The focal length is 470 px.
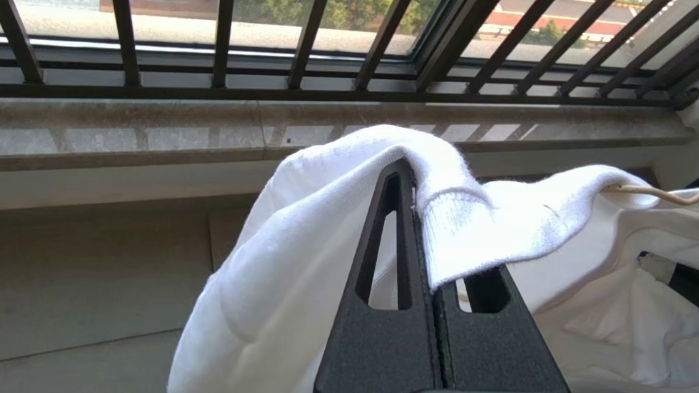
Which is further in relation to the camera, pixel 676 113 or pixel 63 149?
pixel 676 113

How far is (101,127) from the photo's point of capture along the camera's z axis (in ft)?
2.553

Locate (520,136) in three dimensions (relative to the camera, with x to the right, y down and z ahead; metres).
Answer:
(0.392, -0.136, 1.037)

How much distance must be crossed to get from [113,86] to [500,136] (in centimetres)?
75.7

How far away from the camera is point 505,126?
1037mm

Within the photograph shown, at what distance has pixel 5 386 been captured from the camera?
82.6 cm

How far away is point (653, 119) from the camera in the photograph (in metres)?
1.199

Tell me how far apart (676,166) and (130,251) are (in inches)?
58.53

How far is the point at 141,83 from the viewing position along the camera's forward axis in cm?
76.4

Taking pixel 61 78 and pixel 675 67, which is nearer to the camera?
pixel 61 78

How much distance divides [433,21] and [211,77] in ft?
1.391

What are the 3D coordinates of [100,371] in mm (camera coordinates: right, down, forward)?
(-455, 320, 878)

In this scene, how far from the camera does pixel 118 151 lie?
0.771m

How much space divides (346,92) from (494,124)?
1.201 ft

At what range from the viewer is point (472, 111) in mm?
1024

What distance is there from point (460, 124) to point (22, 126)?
0.793 metres

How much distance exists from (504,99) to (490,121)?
5.6 cm

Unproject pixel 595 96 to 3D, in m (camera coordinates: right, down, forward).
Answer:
(0.597, -0.243, 1.085)

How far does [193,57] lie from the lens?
0.807m

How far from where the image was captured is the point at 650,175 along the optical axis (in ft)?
4.644
